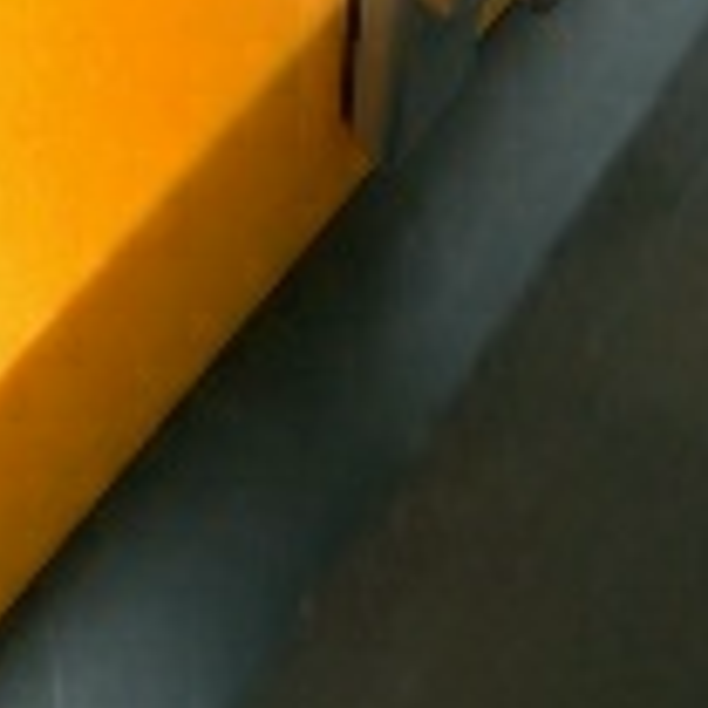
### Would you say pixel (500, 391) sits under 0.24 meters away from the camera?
Yes

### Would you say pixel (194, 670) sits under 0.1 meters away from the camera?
No

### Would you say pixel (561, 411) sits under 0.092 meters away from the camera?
No

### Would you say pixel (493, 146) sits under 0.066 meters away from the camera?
No

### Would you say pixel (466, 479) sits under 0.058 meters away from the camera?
No

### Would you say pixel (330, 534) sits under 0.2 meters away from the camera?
Yes

